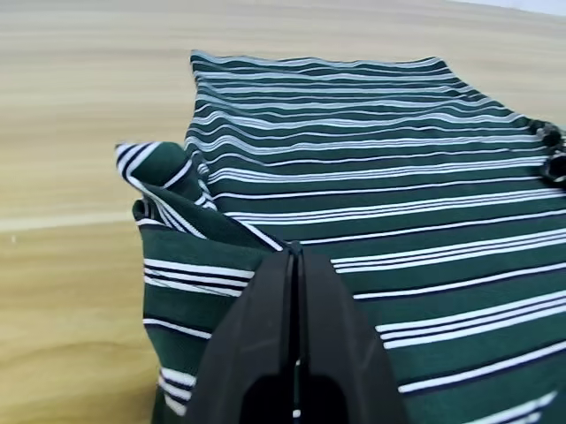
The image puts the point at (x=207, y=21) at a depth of 0.367 m.
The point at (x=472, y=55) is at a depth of 0.397 m.
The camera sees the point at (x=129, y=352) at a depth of 0.098 m.
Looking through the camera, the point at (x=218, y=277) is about 0.102 m away.
